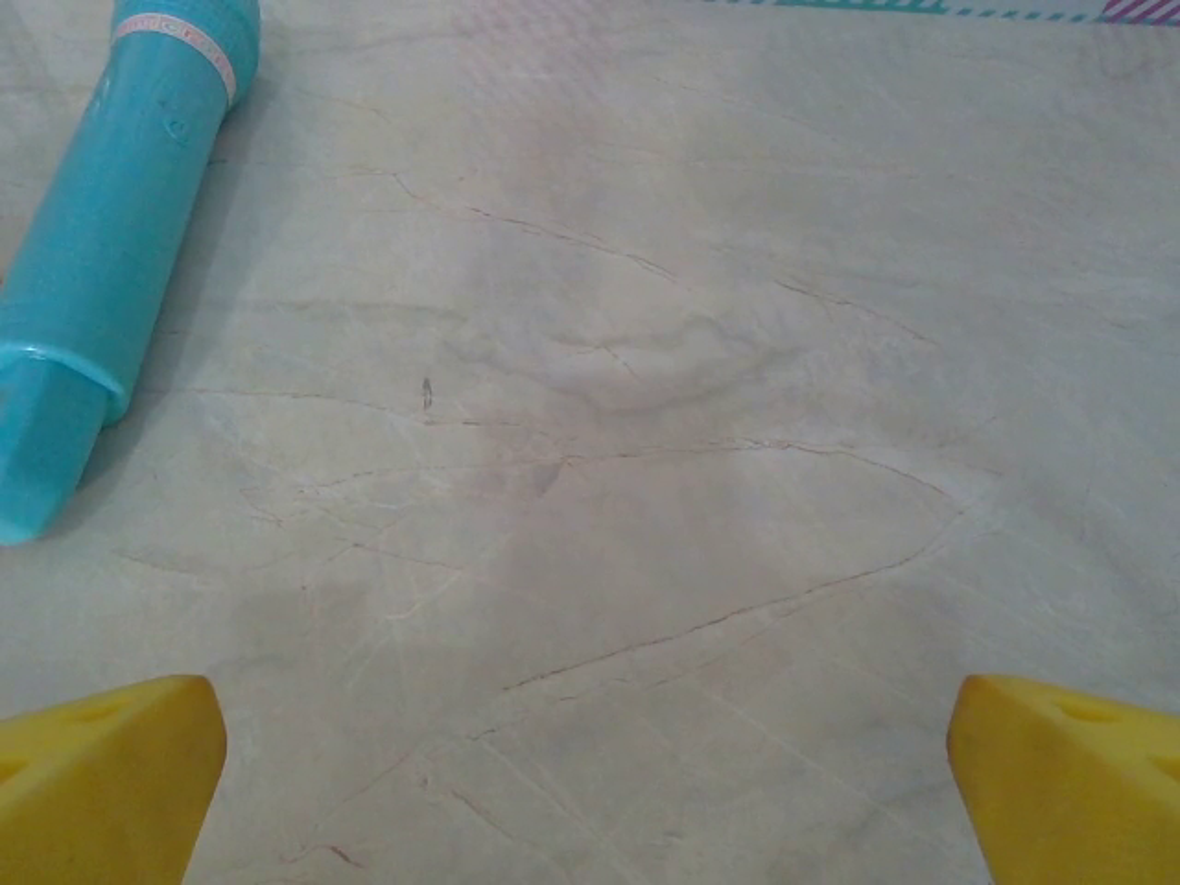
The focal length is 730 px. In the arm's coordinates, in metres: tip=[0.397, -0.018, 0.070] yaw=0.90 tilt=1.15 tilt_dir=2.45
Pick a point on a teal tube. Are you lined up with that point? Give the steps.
Teal tube: pixel (102, 259)
Going straight down, the gripper lands at: (567, 816)
Error right in the image ≈ -0.118 m
Error up in the image ≈ 0.116 m
Image right, in the arm's axes = (cos(yaw), sin(yaw)) = (cos(0.90), sin(0.90)) = (0.622, 0.783)
Image up, in the arm's axes = (-sin(yaw), cos(yaw)) = (-0.783, 0.622)
Move = error right × image right + error up × image up = -0.118 × (0.622, 0.783) + 0.116 × (-0.783, 0.622) = (-0.164, -0.020) m
New position = tip + move = (0.397, -0.018) + (-0.164, -0.020) = (0.233, -0.038) m
Length of the move = √((-0.164)² + (-0.020)²) = 0.165 m
Lined up (within 0.02 m)? 0.165 ≥ 0.02, so no
